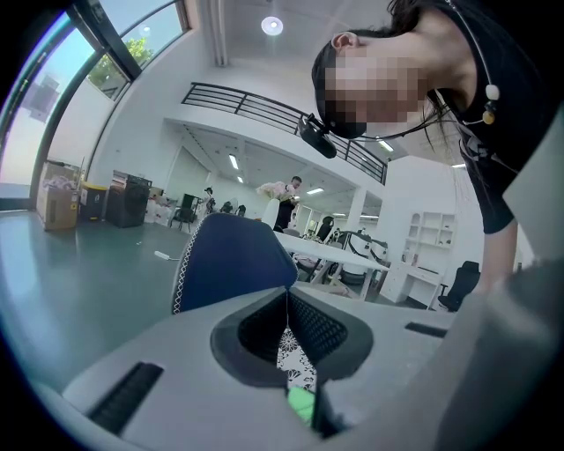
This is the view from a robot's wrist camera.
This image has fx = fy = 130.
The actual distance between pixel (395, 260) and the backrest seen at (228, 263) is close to 3.55 m.
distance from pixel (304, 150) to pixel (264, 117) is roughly 1.21 m
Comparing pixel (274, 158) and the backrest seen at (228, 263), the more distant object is pixel (274, 158).
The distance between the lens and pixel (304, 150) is 2.72 m.
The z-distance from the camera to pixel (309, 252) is 0.62 m.
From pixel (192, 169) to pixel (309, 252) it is 5.47 m.
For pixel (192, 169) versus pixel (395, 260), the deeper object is pixel (192, 169).
